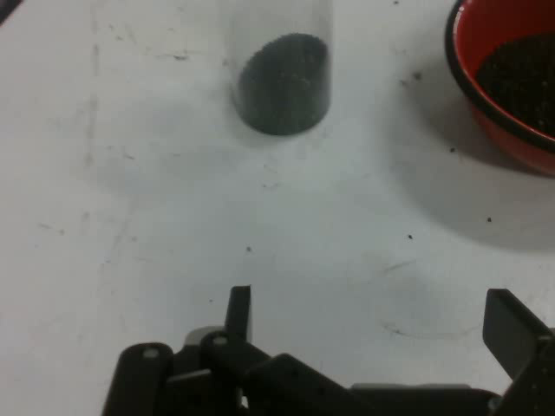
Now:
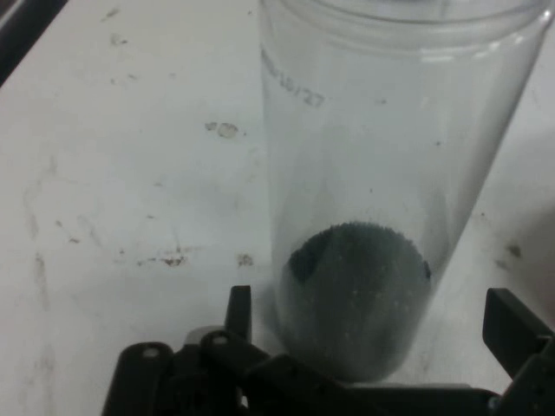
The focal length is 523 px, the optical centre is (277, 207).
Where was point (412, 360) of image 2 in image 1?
[318, 131]
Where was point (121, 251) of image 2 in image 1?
[148, 48]
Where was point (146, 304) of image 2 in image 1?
[158, 80]
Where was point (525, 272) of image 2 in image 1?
[419, 90]
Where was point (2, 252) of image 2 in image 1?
[73, 39]
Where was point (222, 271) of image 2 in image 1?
[211, 67]
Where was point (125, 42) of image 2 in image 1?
out of view
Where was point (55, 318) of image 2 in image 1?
[101, 80]
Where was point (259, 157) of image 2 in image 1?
out of view
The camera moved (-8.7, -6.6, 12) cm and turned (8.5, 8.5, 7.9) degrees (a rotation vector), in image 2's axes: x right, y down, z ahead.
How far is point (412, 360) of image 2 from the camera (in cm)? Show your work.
Same point in image 1: (318, 131)
Lens distortion: small
Corrected for the turn = (318, 131) rotated by (-8.5, -8.5, -7.9) degrees = (235, 209)
Shift in x = 235 - 412 = -177 px
Pixels from centre = 235 - 277 = -42 px
Depth = (focal length · move right - pixels from centre · move ahead) / shift = (523 · (-8.7) - (-42) · 12) / (-177) = (-4550.1 - (-504)) / (-177) = -4046.1 / (-177) = 22.9 cm
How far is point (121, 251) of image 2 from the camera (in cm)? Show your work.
Same point in image 1: (148, 48)
Lens distortion: small
Corrected for the turn = (148, 48) rotated by (-8.5, -8.5, -7.9) degrees = (51, 148)
Shift in y = 148 - 251 = -103 px
Pixels from centre = 148 - 207 = -59 px
Depth = (focal length · move down - pixels from centre · move ahead) / shift = (523 · (-6.6) - (-59) · 12) / (-103) = (-3451.8 - (-708)) / (-103) = -2743.8 / (-103) = 26.6 cm
